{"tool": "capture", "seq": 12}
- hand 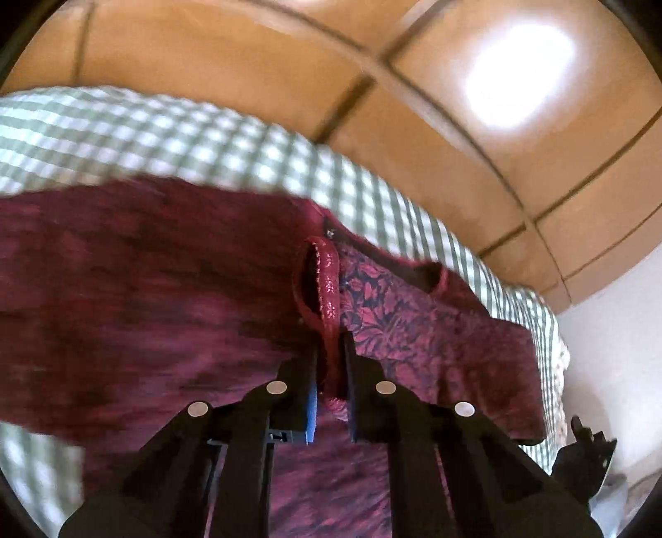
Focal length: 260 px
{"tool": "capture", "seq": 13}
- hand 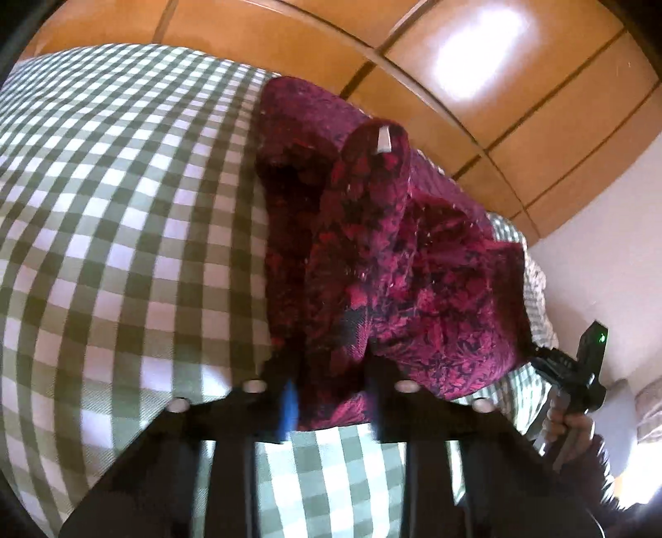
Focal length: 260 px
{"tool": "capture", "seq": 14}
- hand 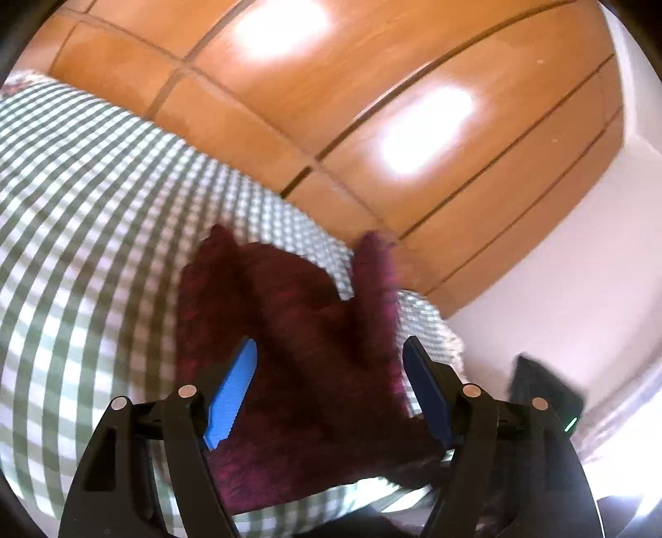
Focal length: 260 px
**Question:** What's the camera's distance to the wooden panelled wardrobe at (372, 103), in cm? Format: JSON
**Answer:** {"result_cm": 47.8}

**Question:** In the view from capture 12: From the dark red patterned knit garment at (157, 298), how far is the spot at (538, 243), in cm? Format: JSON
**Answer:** {"result_cm": 65.2}

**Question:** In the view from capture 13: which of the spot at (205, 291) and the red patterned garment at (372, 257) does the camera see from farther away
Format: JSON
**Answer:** {"result": "spot at (205, 291)"}

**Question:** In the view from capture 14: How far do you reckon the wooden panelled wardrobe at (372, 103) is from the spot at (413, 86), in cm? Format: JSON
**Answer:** {"result_cm": 11.1}

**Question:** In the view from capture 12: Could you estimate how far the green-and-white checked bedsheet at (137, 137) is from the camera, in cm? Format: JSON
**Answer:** {"result_cm": 15.2}

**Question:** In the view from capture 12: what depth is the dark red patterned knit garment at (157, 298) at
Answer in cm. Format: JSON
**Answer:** {"result_cm": 10.9}

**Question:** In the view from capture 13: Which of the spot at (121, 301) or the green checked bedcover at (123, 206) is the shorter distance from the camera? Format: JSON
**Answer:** {"result": "spot at (121, 301)"}

